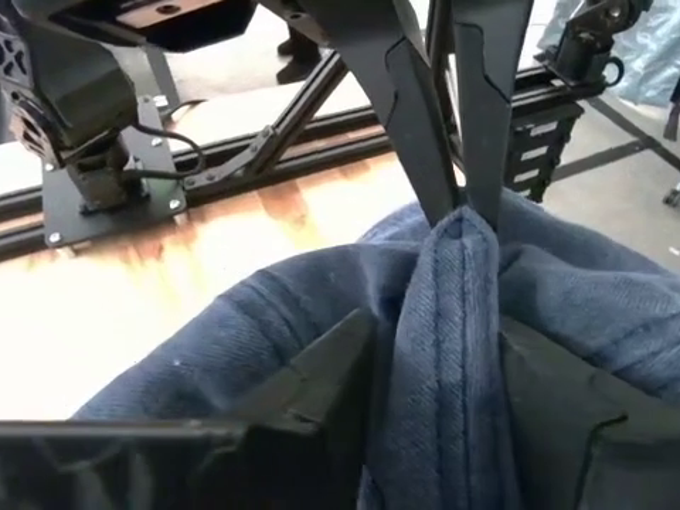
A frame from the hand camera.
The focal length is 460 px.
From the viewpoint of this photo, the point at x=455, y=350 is 87mm away.
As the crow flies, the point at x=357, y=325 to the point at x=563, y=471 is 46mm.
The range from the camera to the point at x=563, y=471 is 64mm.
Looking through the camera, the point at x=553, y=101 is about 651mm away.
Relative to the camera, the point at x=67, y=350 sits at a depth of 413mm.
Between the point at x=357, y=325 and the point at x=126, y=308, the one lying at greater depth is the point at x=126, y=308.
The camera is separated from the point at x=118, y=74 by 405mm.
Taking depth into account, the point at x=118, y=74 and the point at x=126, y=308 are 203mm apart.
